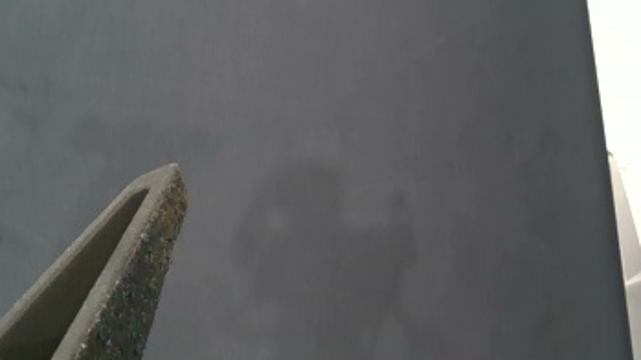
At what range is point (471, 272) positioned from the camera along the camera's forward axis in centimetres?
45.2

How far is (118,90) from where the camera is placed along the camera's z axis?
491 mm

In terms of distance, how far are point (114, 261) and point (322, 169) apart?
1.260 ft

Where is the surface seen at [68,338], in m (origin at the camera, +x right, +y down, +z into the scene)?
(-0.034, 0.022, 0.082)

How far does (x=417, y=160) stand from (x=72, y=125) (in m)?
0.272

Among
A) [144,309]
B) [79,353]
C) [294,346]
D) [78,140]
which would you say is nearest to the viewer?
[79,353]

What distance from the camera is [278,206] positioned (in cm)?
46.1

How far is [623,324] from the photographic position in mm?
445

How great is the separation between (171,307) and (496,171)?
0.279m

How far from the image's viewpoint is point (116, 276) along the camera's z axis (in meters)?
0.093

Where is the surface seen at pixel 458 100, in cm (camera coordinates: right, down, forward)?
(12.1, -6.9, 51.9)

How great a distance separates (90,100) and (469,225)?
31.5 cm

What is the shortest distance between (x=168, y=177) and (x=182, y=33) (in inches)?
16.91

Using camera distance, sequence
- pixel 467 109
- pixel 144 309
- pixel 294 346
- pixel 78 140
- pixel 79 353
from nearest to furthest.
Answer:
pixel 79 353, pixel 144 309, pixel 294 346, pixel 78 140, pixel 467 109

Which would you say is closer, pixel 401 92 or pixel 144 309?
pixel 144 309

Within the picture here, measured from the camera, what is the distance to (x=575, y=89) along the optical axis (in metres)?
0.536

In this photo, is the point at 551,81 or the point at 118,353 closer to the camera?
the point at 118,353

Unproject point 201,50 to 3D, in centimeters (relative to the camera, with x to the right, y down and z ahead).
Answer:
(-9.9, -10.8, 51.5)

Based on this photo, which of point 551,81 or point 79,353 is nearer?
point 79,353

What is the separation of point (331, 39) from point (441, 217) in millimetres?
187

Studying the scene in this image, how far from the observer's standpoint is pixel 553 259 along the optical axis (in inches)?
18.21

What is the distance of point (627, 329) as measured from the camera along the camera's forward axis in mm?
444

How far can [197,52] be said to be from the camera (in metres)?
0.514
